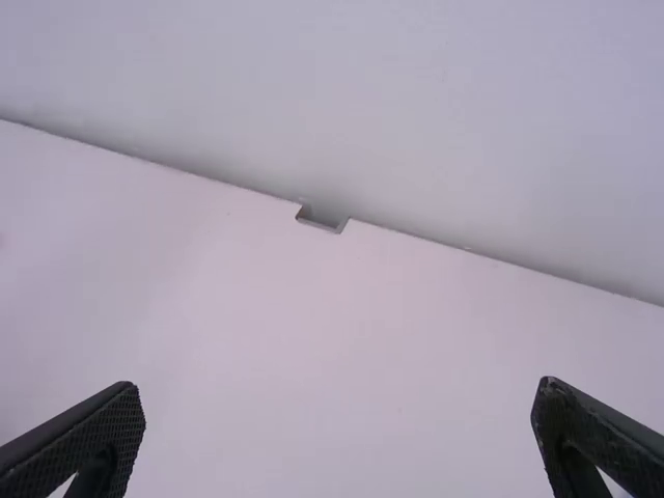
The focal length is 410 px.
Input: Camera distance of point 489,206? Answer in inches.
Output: Point 489,206 has a depth from the camera of 18.1 in.
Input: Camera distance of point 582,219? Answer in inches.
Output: Point 582,219 has a depth from the camera of 16.8 in.
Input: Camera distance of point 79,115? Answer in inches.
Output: Point 79,115 has a depth from the camera of 25.0 in.
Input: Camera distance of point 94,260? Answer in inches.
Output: Point 94,260 has a depth from the camera of 18.8 in.
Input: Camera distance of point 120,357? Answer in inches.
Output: Point 120,357 has a depth from the camera of 15.6 in.
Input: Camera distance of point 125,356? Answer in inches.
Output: Point 125,356 has a depth from the camera of 15.6 in.
